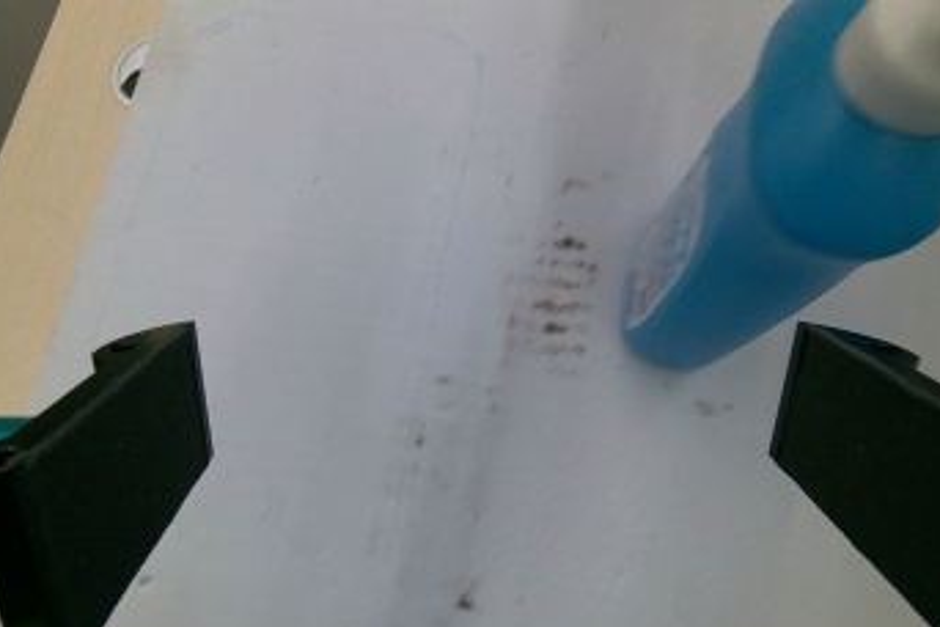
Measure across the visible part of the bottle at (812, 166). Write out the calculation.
True span ~ 5.6 cm
Edges: (729, 113), (923, 238)
Span in pixels = sqrt((923 - 729)**2 + (238 - 113)**2) = 231 px
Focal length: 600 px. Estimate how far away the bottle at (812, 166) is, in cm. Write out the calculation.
Distance from the camera = focal length * true span / span in pixels = 600 * 5.6 / 231 = 14.5 cm
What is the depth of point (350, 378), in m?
0.300
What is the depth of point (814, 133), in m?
0.136
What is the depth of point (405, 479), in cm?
28.6
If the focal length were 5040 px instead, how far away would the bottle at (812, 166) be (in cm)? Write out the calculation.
Distance from the camera = focal length * true span / span in pixels = 5040 * 5.6 / 231 = 122.2 cm
